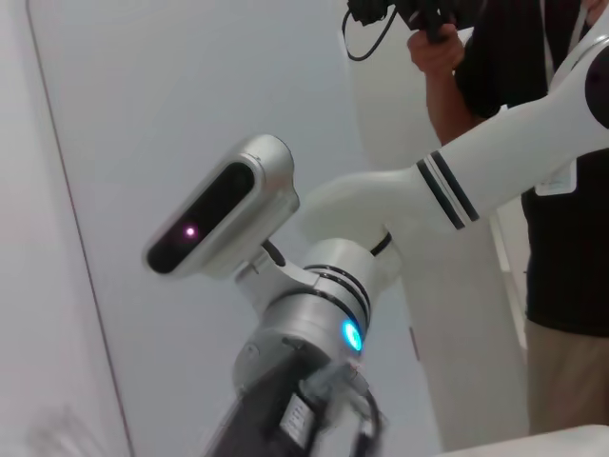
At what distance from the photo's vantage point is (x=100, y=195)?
2.286 ft

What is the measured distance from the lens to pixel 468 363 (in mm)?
769

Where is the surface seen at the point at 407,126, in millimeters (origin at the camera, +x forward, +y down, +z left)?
(845, -153, -159)

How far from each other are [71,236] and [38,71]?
0.654 ft

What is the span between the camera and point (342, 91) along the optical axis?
0.666m

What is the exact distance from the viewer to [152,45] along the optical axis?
2.215 ft

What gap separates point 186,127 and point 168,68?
0.231 ft

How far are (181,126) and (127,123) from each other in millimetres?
65

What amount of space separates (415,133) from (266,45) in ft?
0.929

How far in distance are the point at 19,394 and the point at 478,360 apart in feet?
1.799

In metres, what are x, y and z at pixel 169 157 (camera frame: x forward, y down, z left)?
(0.683, -0.086, 0.151)

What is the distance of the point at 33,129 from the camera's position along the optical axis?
0.671 metres

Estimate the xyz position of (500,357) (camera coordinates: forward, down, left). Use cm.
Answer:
(77.7, 16.8, -26.8)

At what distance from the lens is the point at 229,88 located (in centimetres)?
66.9

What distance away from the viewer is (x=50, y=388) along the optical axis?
2.000 ft

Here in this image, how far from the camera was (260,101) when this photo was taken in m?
0.667

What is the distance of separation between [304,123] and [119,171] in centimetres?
22.7

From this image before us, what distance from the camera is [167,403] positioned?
28.11 inches
